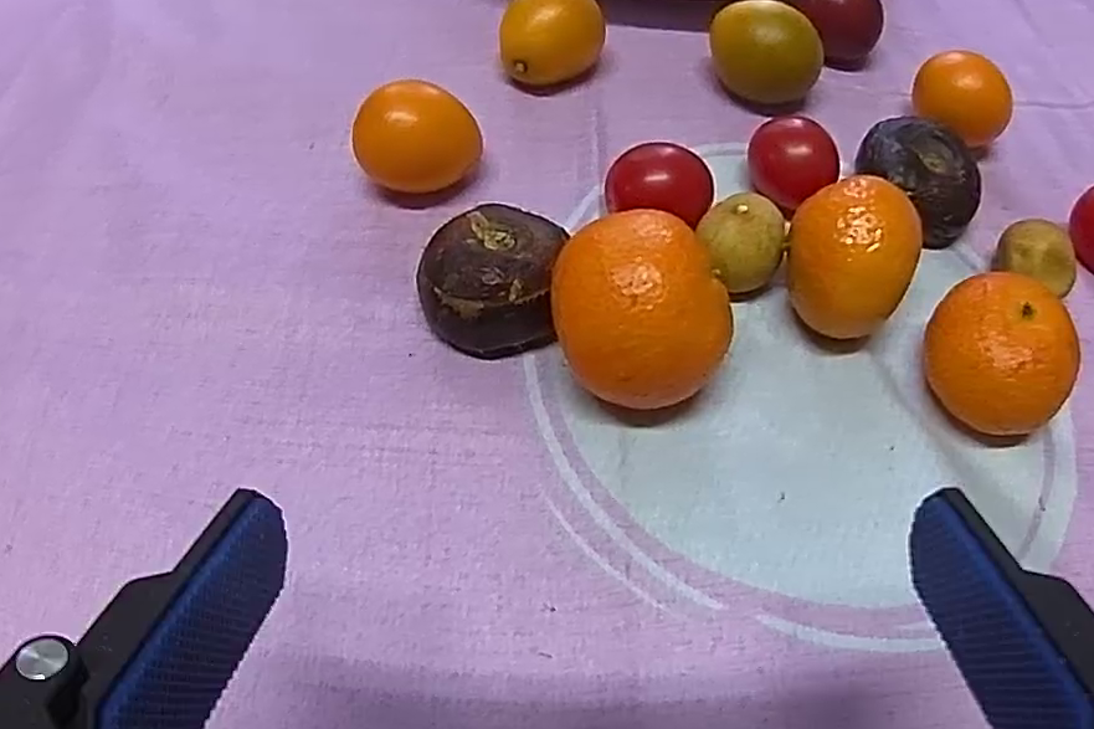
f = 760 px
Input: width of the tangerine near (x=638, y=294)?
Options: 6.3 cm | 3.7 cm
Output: 3.7 cm
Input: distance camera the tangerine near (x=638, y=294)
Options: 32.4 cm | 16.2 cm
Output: 16.2 cm
